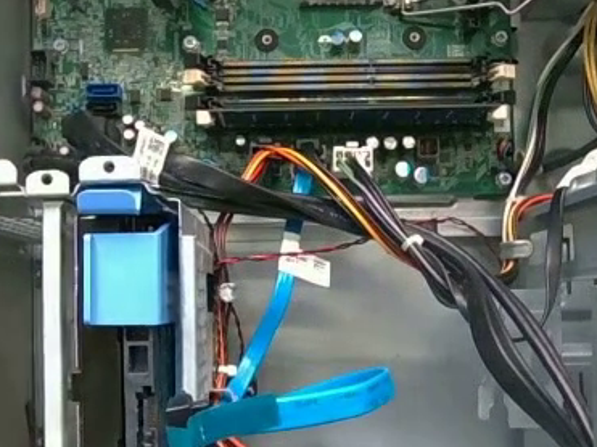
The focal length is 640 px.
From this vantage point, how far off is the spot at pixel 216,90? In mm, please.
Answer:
322 millimeters
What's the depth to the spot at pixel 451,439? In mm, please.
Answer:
332 millimeters
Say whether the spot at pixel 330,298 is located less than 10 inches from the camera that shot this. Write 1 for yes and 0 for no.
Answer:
0
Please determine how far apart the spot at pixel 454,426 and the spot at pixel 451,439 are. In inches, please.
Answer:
0.3 inches
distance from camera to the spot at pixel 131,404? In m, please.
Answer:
0.179 meters
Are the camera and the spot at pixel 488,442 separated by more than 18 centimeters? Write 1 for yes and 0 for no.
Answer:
1
